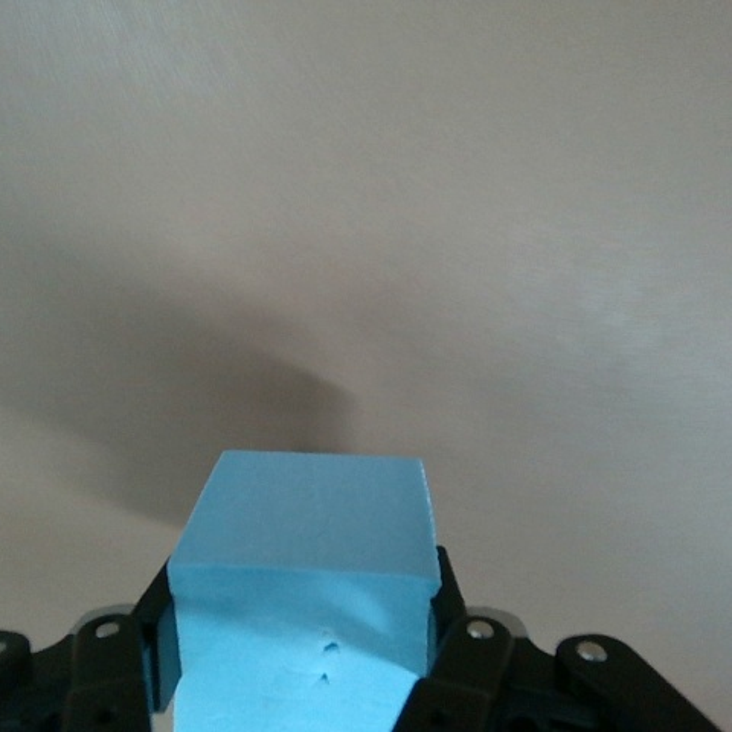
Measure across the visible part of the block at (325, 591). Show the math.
Physical size ≈ 5.8 cm
Endpoints: (173, 591), (435, 591)
Size in the image = 435 - 173 = 262 px
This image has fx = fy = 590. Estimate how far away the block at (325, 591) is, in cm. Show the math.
Distance from the camera = focal length · physical size / size in the image = 590 · 5.8 / 262 = 13.1 cm
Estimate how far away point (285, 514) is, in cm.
14.3
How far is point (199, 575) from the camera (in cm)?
12.6
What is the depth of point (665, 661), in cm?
26.2
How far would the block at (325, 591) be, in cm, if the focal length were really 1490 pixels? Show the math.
Distance from the camera = focal length · physical size / size in the image = 1490 · 5.8 / 262 = 33.0 cm
